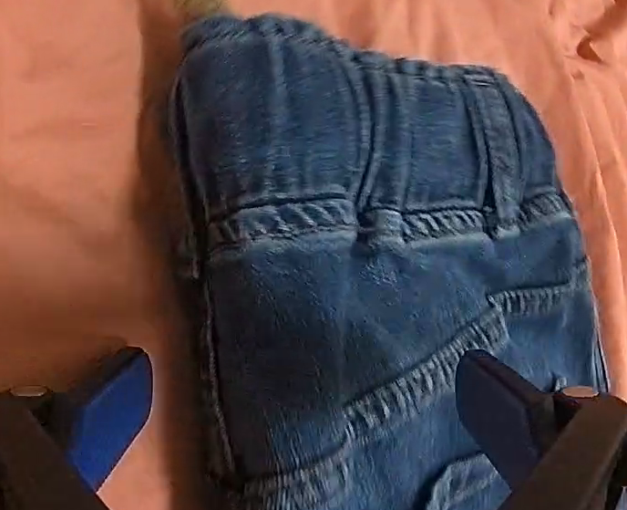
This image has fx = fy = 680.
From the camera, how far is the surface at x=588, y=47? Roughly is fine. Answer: 501 mm
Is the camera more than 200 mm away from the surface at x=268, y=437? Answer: no
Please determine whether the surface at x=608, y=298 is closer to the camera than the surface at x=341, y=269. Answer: no
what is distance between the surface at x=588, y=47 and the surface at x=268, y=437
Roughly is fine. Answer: 468 mm
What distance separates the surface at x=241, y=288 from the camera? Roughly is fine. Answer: 156 mm
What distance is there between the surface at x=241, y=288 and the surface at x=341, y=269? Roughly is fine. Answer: 28 mm
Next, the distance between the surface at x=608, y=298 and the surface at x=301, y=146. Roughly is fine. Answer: 262 mm
